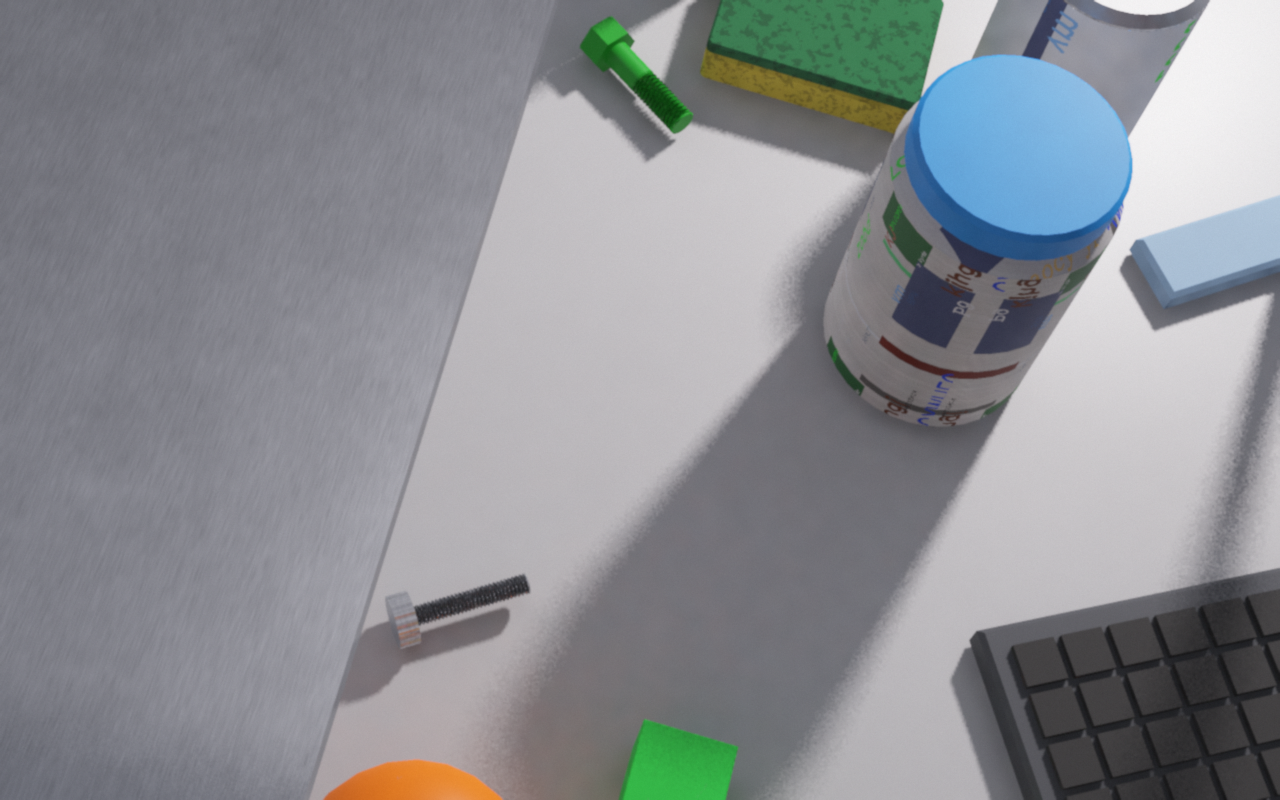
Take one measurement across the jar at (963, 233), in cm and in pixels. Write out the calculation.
True size ≈ 8.1 cm
Endpoints: (876, 178), (1071, 302)
Size in pixels = √((1071 − 876)² + (302 − 178)²) = 231 px
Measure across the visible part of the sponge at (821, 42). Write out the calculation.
True size ≈ 9.1 cm
Endpoints: (715, 16), (927, 69)
Size in pixels = √((927 − 715)² + (69 − 16)²) = 219 px
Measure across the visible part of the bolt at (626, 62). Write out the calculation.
True size ≈ 5.8 cm
Endpoints: (591, 27), (687, 124)
Size in pixels = √((687 − 591)² + (124 − 27)²) = 136 px
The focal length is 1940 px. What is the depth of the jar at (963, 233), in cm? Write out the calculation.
Distance = focal length × true size / size in pixels = 1940 × 8.1 / 231 = 68.0 cm
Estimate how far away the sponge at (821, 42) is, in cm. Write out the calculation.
Distance = focal length × true size / size in pixels = 1940 × 9.1 / 219 = 80.6 cm
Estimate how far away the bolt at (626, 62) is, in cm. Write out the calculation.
Distance = focal length × true size / size in pixels = 1940 × 5.8 / 136 = 82.7 cm
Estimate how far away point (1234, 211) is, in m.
0.809
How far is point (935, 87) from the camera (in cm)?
66.1
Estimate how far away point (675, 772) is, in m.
0.647
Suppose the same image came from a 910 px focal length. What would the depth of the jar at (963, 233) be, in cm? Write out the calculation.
Distance = focal length × true size / size in pixels = 910 × 8.1 / 231 = 31.9 cm
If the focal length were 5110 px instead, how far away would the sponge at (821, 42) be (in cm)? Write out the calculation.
Distance = focal length × true size / size in pixels = 5110 × 9.1 / 219 = 212.3 cm
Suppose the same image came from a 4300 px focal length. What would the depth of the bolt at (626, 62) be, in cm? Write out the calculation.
Distance = focal length × true size / size in pixels = 4300 × 5.8 / 136 = 183.4 cm
